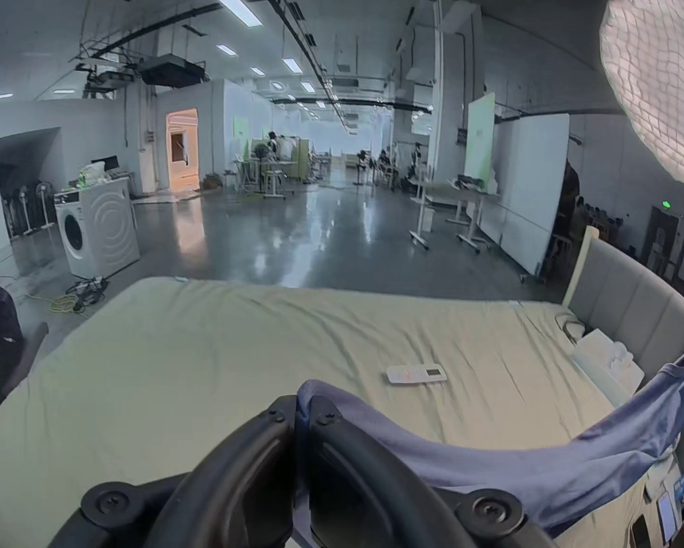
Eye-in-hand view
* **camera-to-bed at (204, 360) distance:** 0.61 m
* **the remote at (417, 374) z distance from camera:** 0.63 m
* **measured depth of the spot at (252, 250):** 2.65 m
